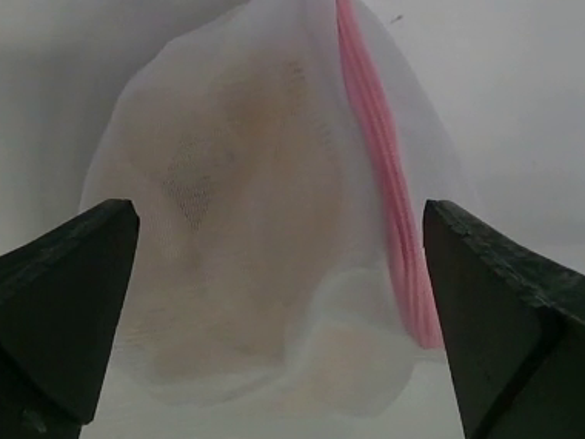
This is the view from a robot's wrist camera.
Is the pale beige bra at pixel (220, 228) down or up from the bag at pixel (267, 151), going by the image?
Down.
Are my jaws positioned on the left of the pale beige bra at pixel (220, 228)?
No.
